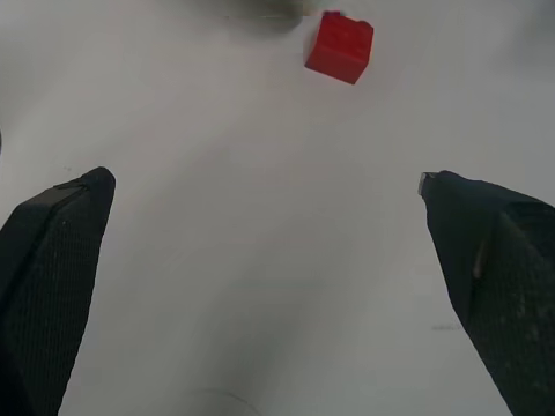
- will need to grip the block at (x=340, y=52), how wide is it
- 31 millimeters
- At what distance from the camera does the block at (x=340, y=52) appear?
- 253 millimeters
